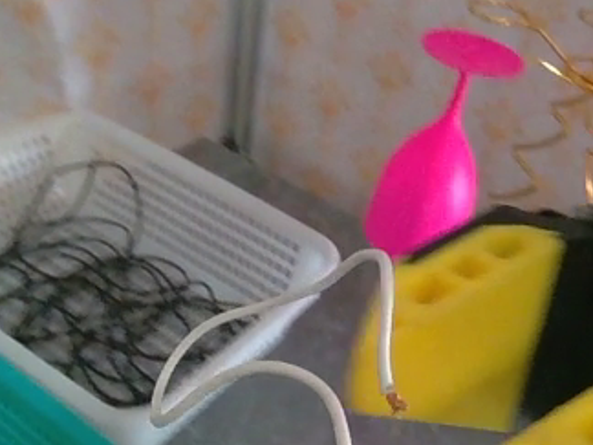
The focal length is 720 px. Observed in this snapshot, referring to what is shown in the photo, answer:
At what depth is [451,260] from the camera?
17.5cm

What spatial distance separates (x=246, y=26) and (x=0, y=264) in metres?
0.40

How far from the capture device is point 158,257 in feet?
2.42

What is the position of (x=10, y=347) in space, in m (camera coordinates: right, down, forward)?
(-0.195, 0.086, 0.503)

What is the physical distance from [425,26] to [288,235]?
0.944ft

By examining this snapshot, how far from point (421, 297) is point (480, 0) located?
0.61 m

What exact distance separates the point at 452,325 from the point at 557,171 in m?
0.63

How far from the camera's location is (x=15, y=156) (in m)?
0.72

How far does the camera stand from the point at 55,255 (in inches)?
28.58

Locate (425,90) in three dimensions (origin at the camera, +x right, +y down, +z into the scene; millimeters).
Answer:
(144, -145, 804)

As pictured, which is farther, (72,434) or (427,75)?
(427,75)

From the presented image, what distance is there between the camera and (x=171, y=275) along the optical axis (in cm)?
71.9

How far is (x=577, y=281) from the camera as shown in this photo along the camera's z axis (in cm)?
17.9

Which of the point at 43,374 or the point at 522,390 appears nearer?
the point at 522,390

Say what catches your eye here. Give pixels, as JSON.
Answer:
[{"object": "white wire", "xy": [260, 369]}]

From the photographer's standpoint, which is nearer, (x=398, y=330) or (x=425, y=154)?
(x=398, y=330)

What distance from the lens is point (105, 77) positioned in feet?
2.62

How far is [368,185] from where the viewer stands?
2.985 ft
